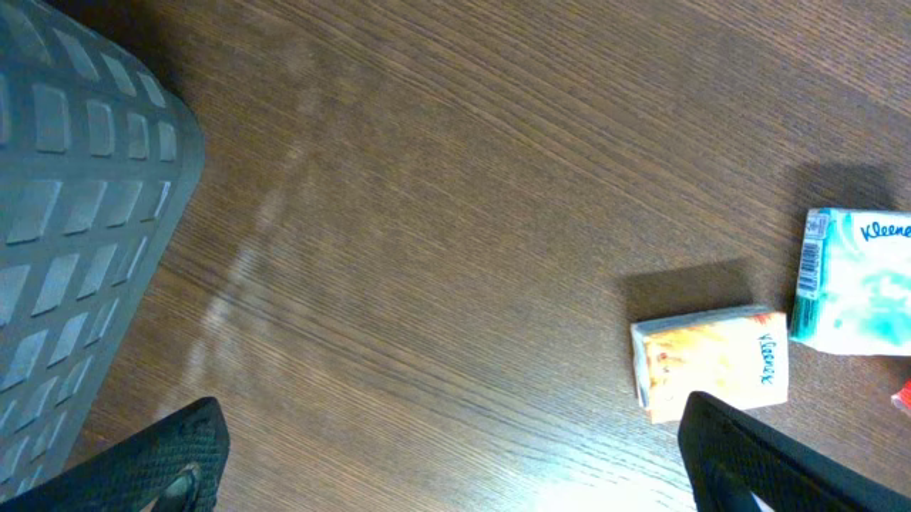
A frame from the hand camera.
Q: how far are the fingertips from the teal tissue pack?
~0.251m
